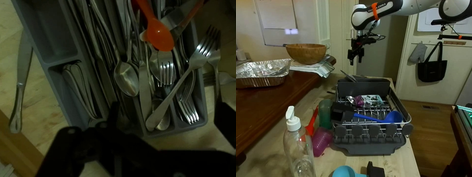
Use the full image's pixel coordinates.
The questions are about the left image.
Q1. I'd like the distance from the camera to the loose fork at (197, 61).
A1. 288mm.

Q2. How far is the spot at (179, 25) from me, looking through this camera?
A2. 264mm.

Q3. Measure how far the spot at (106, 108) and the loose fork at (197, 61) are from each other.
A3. 183mm.

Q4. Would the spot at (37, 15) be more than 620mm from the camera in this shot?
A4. No.

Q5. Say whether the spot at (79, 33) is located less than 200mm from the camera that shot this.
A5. No.

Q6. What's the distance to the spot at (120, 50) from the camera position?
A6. 312mm.

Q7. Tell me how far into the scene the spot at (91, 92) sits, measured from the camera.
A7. 347mm.

